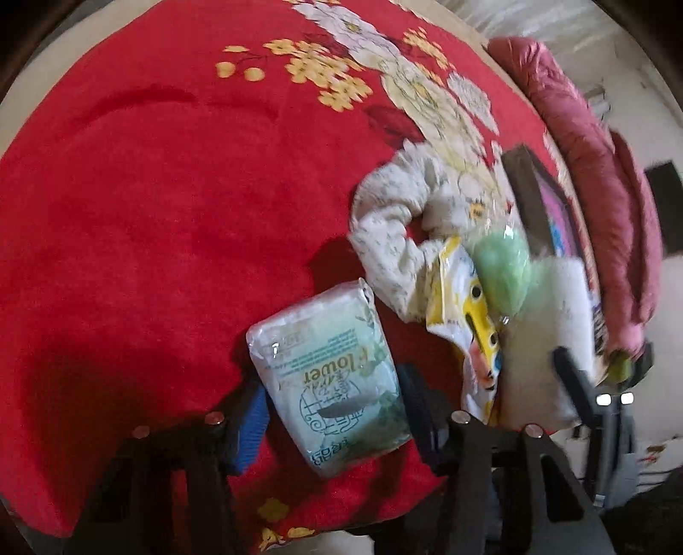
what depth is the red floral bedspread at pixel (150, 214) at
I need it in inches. Roughly 3.5 inches.
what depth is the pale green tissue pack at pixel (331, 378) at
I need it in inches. Roughly 3.8 inches.
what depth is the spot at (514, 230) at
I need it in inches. Roughly 5.5 inches.
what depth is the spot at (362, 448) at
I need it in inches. Roughly 3.9 inches.
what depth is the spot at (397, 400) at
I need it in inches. Roughly 4.0 inches.
